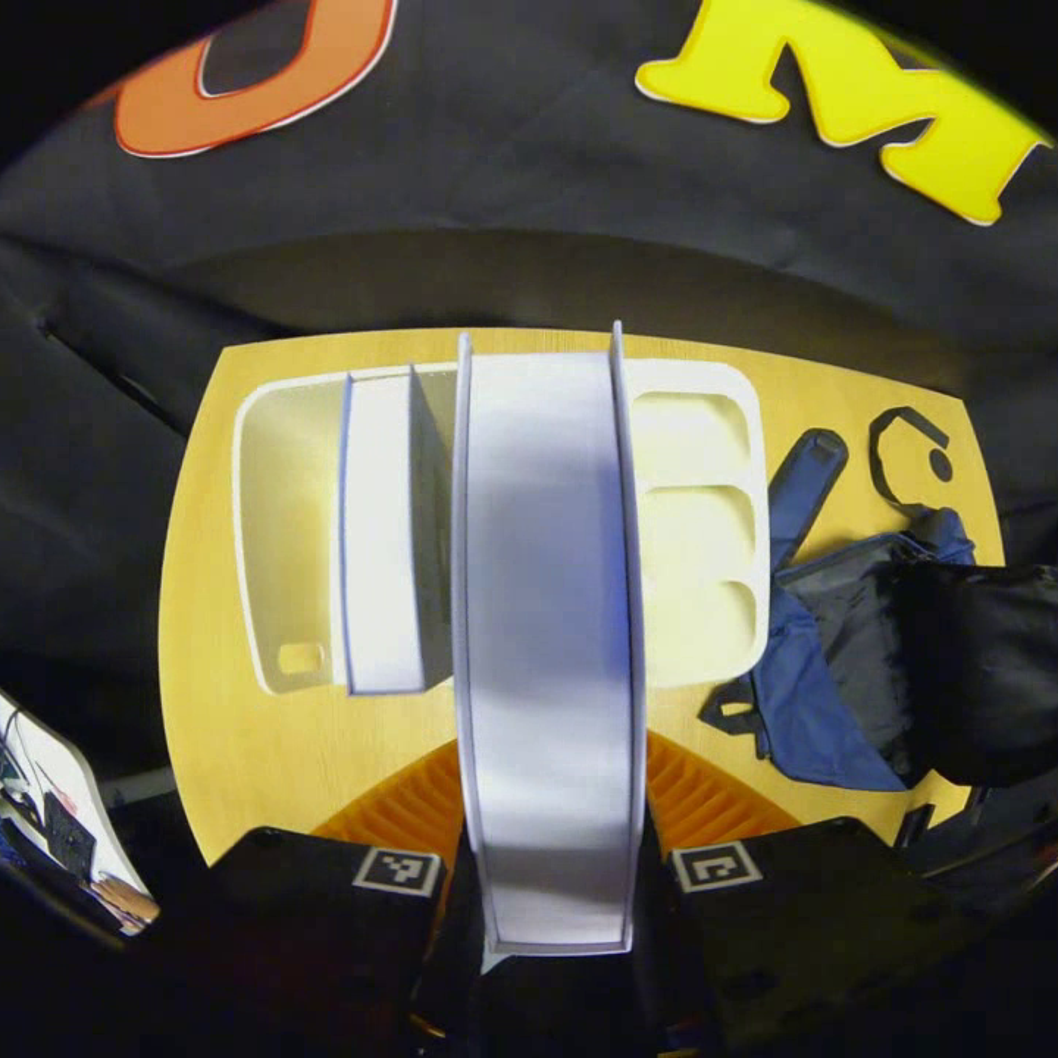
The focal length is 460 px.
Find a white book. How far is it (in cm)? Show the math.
Pixel: (548, 632)
Edges: (452, 646), (639, 642)
Size in pixels = √((639 − 452)² + (646 − 642)²) = 187 px
Actual size ≈ 3.9 cm
Depth = focal length × actual size ÷ size in pixels = 460 × 3.9 ÷ 187 = 9.6 cm
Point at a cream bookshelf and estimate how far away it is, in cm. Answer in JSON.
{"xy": [703, 515], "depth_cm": 25.4}
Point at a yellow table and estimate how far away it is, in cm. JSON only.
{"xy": [269, 750], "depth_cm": 31.7}
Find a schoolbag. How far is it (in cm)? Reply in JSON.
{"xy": [916, 661], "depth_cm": 34.4}
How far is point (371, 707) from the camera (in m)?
0.341
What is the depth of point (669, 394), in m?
0.256
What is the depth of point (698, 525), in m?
0.254
